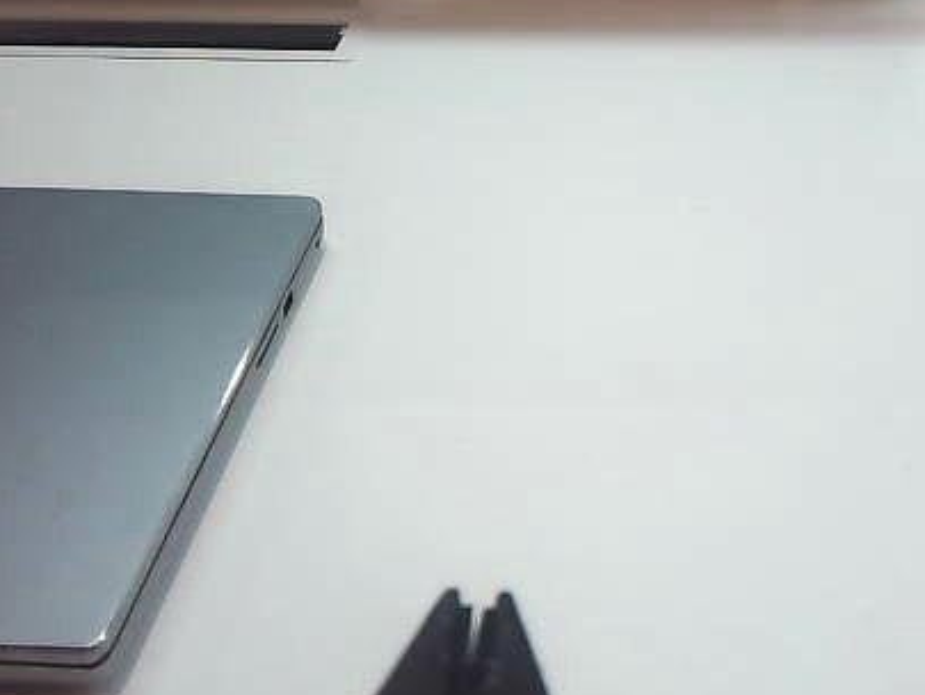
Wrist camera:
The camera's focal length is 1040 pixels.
1. Say whether the laptop located at <53, 353> is less than 14 centimetres from the pincer tips.
no
